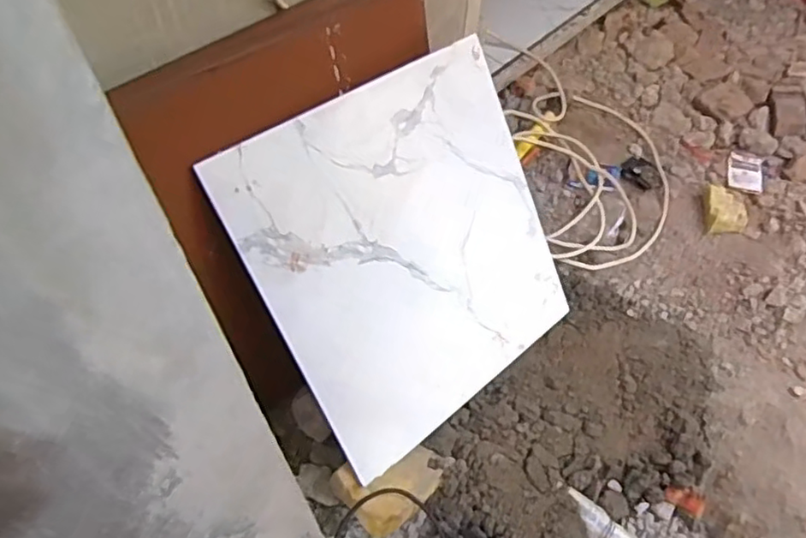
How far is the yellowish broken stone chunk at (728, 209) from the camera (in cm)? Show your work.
Edges: (716, 185), (716, 234)
Physical size ≈ 9.8 cm
Apparent size = 234 - 185 = 49 px
Focal length ≈ 630 px
Depth = focal length * physical size / apparent size = 630 * 9.8 / 49 = 126.0 cm
